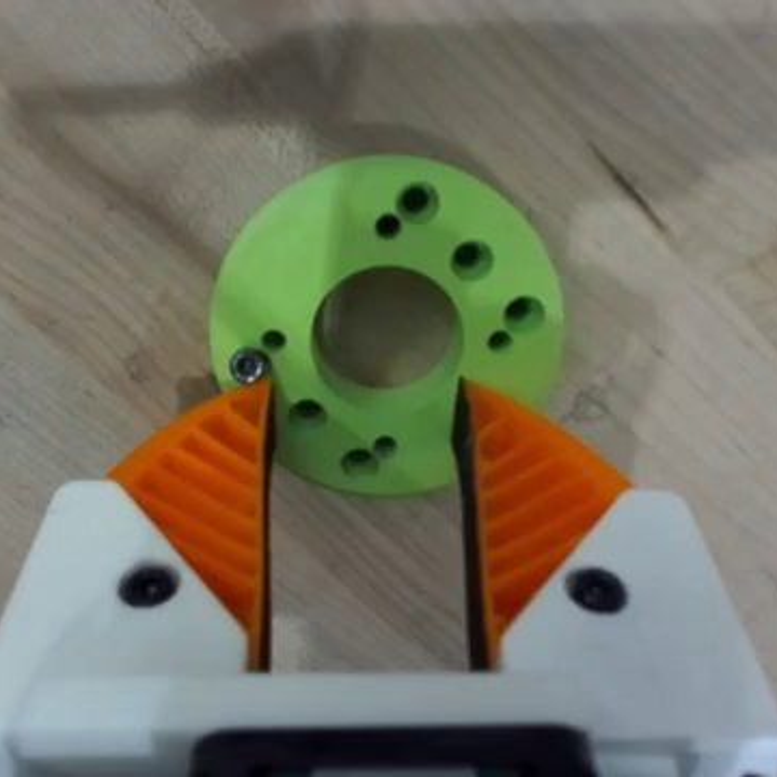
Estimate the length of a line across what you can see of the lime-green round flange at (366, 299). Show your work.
Real size: about 6.8 cm
Endpoints: (276, 195), (454, 401)
Apparent size = sqrt((454 - 276)^2 + (401 - 195)^2) = 272 px
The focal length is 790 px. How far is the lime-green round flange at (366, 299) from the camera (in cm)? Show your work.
Depth = focal length * real size / apparent size = 790 * 6.8 / 272 = 19.8 cm
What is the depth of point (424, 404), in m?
0.20
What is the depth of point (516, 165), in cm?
20.4
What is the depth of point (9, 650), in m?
0.13
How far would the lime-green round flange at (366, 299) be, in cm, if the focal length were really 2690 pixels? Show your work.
Depth = focal length * real size / apparent size = 2690 * 6.8 / 272 = 67.2 cm
